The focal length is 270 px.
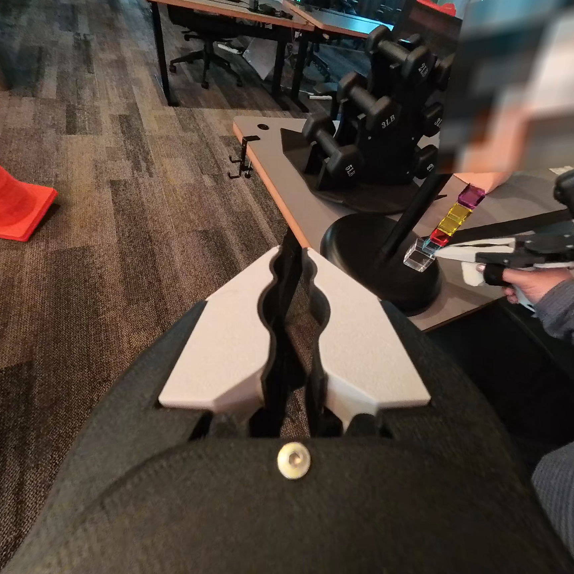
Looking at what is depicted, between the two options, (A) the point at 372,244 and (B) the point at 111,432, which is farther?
(A) the point at 372,244

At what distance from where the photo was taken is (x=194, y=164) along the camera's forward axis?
1768 mm

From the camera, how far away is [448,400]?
0.06 meters

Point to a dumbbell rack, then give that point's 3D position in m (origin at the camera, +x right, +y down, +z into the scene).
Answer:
(375, 124), at (0.171, -0.311, 0.493)

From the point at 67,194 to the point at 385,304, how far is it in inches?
71.43

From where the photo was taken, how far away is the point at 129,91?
7.122 ft

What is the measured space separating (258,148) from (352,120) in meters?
0.25

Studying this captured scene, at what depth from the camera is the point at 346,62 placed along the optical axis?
3945 millimetres

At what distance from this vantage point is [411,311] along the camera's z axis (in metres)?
0.45

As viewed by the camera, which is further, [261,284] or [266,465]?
[261,284]

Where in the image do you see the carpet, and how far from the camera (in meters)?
(116, 200), 1.444 meters

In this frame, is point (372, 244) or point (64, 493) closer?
point (64, 493)

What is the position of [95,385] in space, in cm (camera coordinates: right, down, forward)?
(-63.3, 32.4, 93.4)

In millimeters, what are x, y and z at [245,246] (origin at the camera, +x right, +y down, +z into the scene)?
(-215, -218, 1424)

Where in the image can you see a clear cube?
(419,257)

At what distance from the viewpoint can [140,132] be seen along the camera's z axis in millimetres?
1865

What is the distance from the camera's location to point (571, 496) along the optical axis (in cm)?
28.4

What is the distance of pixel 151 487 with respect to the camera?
4.9 cm

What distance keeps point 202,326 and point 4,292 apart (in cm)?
141.9

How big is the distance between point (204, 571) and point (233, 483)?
0.01 meters
